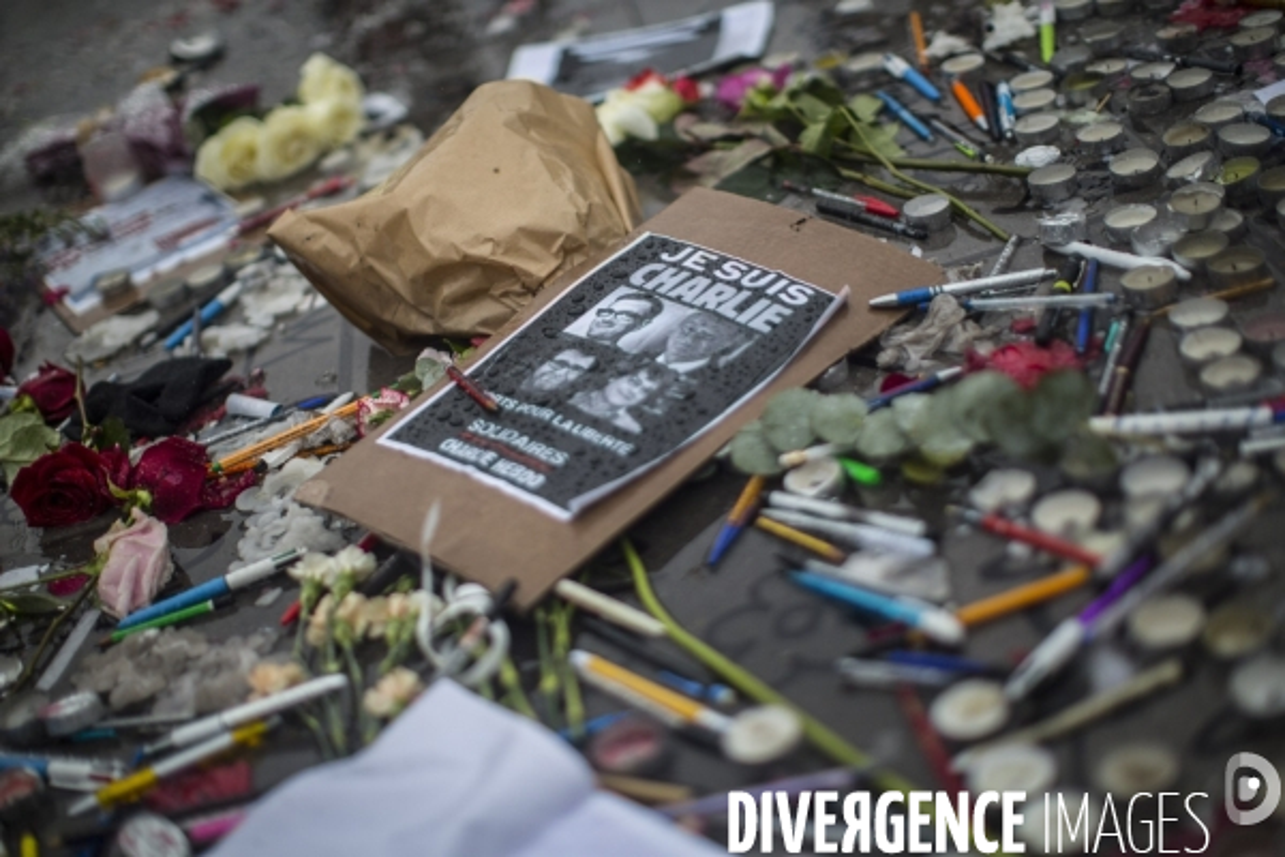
Prompt: I'm curious how wide the red pen seen at (1029,536) is.
Response: about 0.01 meters

Prompt: From this vantage point, how far off is the white pen seen at (247,712)?
Response: about 1.16 meters

Prompt: How long is the ballpoint pen seen at (170,768)?
Response: about 0.14 meters

Prompt: Do you know how wide the white pen seen at (247,712) is?
Response: about 0.01 meters

Prompt: I need to know which is larger in reality, the black and white photo on poster seen at (620,371) or the blue pen seen at (213,588).
Response: the black and white photo on poster

Prompt: What is the longest measurement of the white pen seen at (247,712)?
Response: about 0.14 meters

